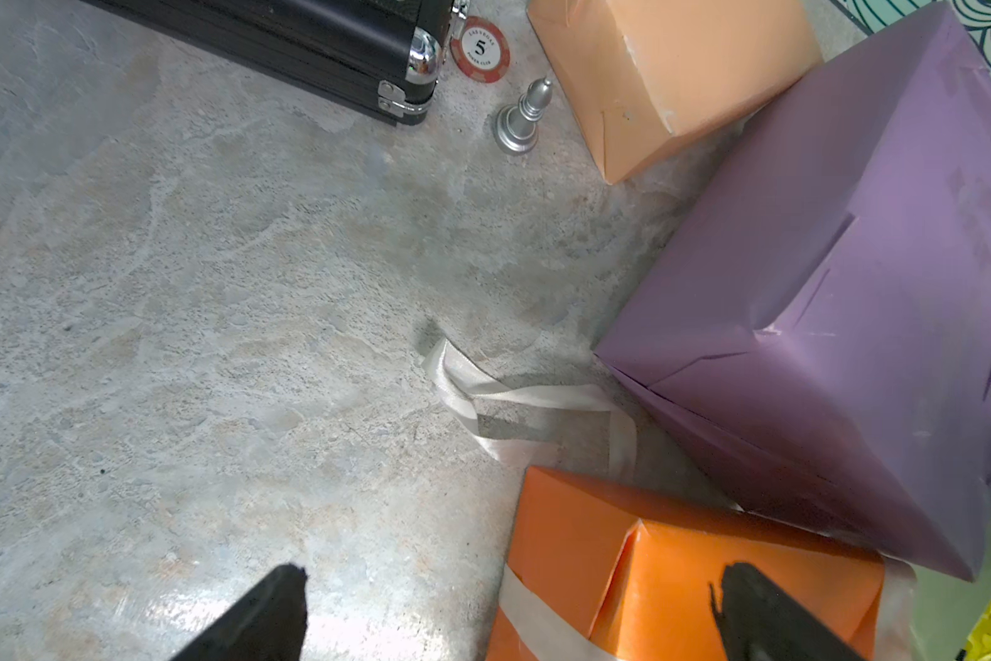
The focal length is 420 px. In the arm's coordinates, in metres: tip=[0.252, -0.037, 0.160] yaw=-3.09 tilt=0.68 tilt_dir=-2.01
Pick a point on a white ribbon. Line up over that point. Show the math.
White ribbon: at (463, 382)
Where the gripper would land: (415, 468)
Error right in the picture: about 0.026 m
Error up in the picture: about 0.044 m
Picture right, in the arm's axes = (cos(yaw), sin(yaw)) = (cos(-3.09), sin(-3.09)) = (-0.999, -0.052)
Picture up, in the arm's axes = (-sin(yaw), cos(yaw)) = (0.052, -0.999)
Move = error right * picture right + error up * picture up = 0.026 * (-0.999, -0.052) + 0.044 * (0.052, -0.999) = (-0.024, -0.045) m
Target = tip + move = (0.252, -0.037) + (-0.024, -0.045) = (0.228, -0.082) m
Length of the move = sqrt((-0.024)^2 + (-0.045)^2) = 0.051 m
Lined up before moving (within 0.02 m)? 0.051 >= 0.02, so no
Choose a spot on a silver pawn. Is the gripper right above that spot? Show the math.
Silver pawn: at (517, 118)
Where the gripper would land: (415, 468)
Error right in the picture: about 0.051 m
Error up in the picture: about 0.189 m
Picture right, in the arm's axes = (cos(yaw), sin(yaw)) = (cos(-3.09), sin(-3.09)) = (-0.999, -0.052)
Picture up, in the arm's axes = (-sin(yaw), cos(yaw)) = (0.052, -0.999)
Move = error right * picture right + error up * picture up = 0.051 * (-0.999, -0.052) + 0.189 * (0.052, -0.999) = (-0.041, -0.191) m
Target = tip + move = (0.252, -0.037) + (-0.041, -0.191) = (0.211, -0.228) m
Length of the move = sqrt((-0.041)^2 + (-0.191)^2) = 0.195 m
Lined up (within 0.02 m)? 0.195 >= 0.02, so no
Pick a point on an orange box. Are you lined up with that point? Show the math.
Orange box: at (618, 553)
Where the gripper would land: (415, 468)
Error right in the picture: about 0.067 m
Error up in the picture: about -0.021 m
Picture right, in the arm's axes = (cos(yaw), sin(yaw)) = (cos(-3.09), sin(-3.09)) = (-0.999, -0.052)
Picture up, in the arm's axes = (-sin(yaw), cos(yaw)) = (0.052, -0.999)
Move = error right * picture right + error up * picture up = 0.067 * (-0.999, -0.052) + (-0.021) * (0.052, -0.999) = (-0.068, 0.017) m
Target = tip + move = (0.252, -0.037) + (-0.068, 0.017) = (0.184, -0.020) m
Length of the move = sqrt((-0.068)^2 + 0.017^2) = 0.070 m
Lined up (within 0.02 m)? 0.070 >= 0.02, so no
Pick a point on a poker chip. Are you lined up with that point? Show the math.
Poker chip: at (480, 50)
Where the gripper would land: (415, 468)
Error right in the picture: about 0.035 m
Error up in the picture: about 0.242 m
Picture right, in the arm's axes = (cos(yaw), sin(yaw)) = (cos(-3.09), sin(-3.09)) = (-0.999, -0.052)
Picture up, in the arm's axes = (-sin(yaw), cos(yaw)) = (0.052, -0.999)
Move = error right * picture right + error up * picture up = 0.035 * (-0.999, -0.052) + 0.242 * (0.052, -0.999) = (-0.022, -0.244) m
Target = tip + move = (0.252, -0.037) + (-0.022, -0.244) = (0.230, -0.281) m
Length of the move = sqrt((-0.022)^2 + (-0.244)^2) = 0.245 m
Lined up (within 0.02 m)? 0.245 >= 0.02, so no
